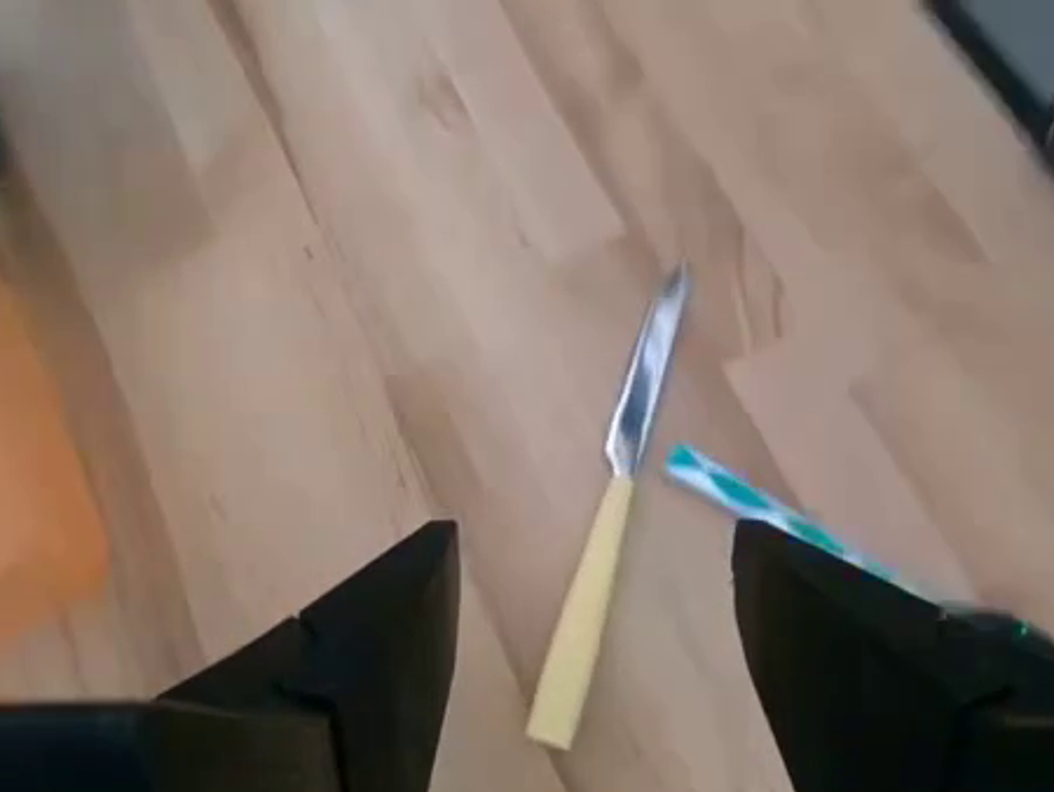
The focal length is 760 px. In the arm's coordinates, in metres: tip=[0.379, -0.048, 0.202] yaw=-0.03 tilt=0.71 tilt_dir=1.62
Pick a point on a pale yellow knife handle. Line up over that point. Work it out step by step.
Pale yellow knife handle: at (584, 610)
Spot straight below the gripper: (595, 658)
Offset right in the picture ≈ -0.004 m
Offset up in the picture ≈ 0.019 m
Picture right, in the arm's axes = (cos(yaw), sin(yaw)) = (cos(-0.03), sin(-0.03)) = (1.000, -0.030)
Picture up, in the arm's axes = (-sin(yaw), cos(yaw)) = (0.030, 1.000)
Move = offset right × picture right + offset up × picture up = -0.004 × (1.000, -0.030) + 0.019 × (0.030, 1.000) = (-0.003, 0.019) m
Target = tip + move = (0.379, -0.048) + (-0.003, 0.019) = (0.376, -0.029) m
Length of the move = √((-0.003)² + 0.019²) = 0.019 m
Lined up already (within 0.02 m)? 0.019 < 0.02, so yes
